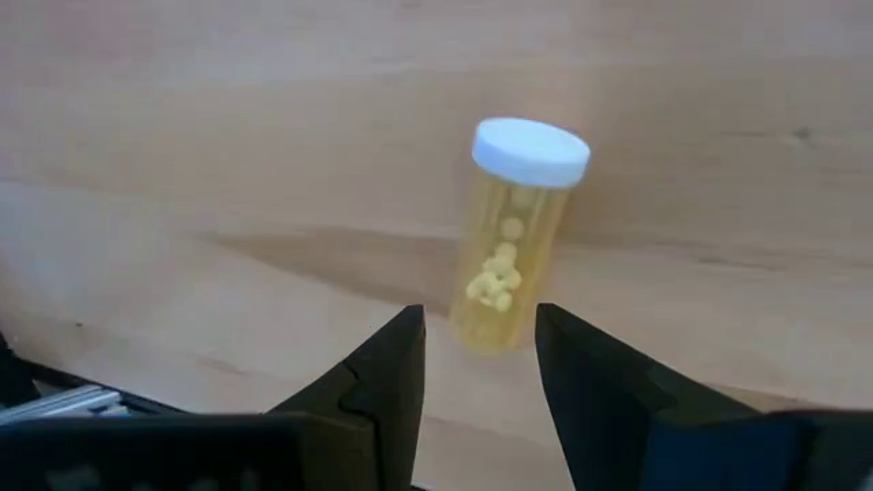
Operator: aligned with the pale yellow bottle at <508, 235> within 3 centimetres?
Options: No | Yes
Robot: Yes
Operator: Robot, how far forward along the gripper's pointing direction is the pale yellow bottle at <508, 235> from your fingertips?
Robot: 1.8 centimetres
